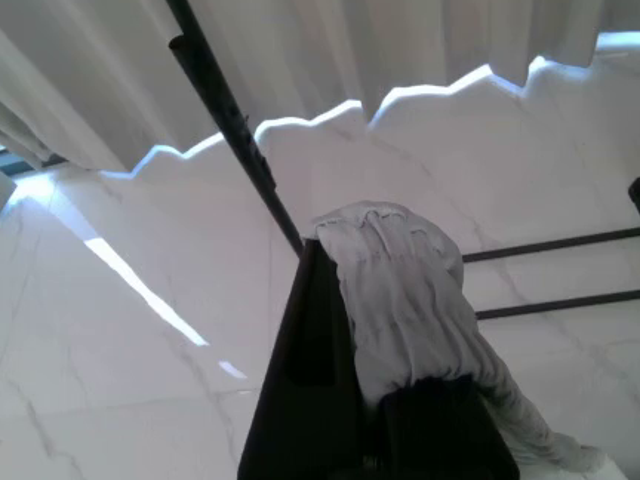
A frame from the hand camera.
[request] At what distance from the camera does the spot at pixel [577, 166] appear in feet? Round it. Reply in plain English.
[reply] 4 feet from the camera.
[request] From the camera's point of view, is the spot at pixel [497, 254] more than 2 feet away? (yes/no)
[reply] Yes
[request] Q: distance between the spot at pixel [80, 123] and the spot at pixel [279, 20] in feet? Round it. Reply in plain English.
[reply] My estimate is 2 feet.
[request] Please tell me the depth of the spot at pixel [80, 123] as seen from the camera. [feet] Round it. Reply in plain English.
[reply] About 5 feet.
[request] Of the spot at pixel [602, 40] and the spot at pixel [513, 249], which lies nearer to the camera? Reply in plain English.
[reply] The spot at pixel [513, 249], by the look of it.
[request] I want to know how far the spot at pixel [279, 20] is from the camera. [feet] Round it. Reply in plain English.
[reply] About 4 feet from the camera.
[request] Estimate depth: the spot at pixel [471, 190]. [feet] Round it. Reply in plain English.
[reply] It's roughly 4 feet from the lens.
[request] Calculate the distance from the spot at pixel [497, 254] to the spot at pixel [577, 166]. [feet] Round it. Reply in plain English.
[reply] roughly 1 foot
